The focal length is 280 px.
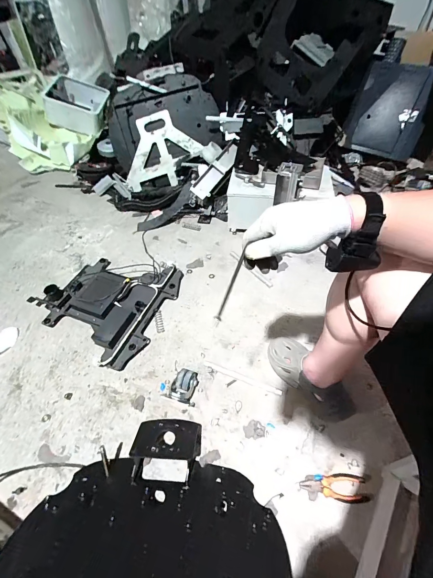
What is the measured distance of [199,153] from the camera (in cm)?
133.9

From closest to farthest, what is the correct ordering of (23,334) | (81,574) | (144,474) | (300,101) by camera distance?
(81,574) < (144,474) < (23,334) < (300,101)

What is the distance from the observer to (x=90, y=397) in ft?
2.835

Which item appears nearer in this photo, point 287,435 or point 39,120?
point 287,435

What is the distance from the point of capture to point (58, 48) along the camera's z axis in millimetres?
1780

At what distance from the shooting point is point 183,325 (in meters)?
1.013

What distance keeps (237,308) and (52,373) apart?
66.1cm

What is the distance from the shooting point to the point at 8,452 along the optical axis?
78.1 cm

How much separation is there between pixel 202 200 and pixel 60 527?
1166 millimetres

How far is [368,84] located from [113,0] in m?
1.577

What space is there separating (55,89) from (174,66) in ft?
3.285

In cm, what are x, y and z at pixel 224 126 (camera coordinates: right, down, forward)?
(3.9, -75.8, 130.0)

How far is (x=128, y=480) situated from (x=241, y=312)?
1.962 ft

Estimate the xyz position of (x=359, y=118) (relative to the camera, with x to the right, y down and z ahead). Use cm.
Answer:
(72.5, -86.1, 141.4)

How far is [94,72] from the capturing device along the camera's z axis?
1.880 metres

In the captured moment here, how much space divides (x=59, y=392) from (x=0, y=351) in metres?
0.286

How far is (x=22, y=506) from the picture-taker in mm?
694

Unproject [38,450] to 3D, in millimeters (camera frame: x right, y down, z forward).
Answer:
(-493, 448, 776)

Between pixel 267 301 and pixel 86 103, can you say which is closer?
pixel 267 301

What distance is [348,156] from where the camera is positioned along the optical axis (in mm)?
1507

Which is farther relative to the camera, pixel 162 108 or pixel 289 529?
pixel 162 108

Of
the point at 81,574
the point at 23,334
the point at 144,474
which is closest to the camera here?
the point at 81,574

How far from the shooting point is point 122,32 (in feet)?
6.017
